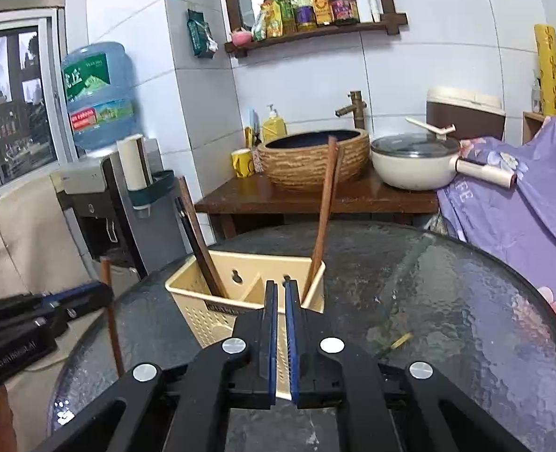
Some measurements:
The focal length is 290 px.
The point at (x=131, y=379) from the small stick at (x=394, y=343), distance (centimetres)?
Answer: 35.0 centimetres.
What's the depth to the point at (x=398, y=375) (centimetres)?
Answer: 7.2 centimetres.
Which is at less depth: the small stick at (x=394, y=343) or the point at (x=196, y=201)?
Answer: The small stick at (x=394, y=343).
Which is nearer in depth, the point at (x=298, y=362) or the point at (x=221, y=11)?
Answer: The point at (x=298, y=362).
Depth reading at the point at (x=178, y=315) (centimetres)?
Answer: 45.8 centimetres.
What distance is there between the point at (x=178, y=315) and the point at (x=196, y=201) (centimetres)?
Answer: 67.2 centimetres.
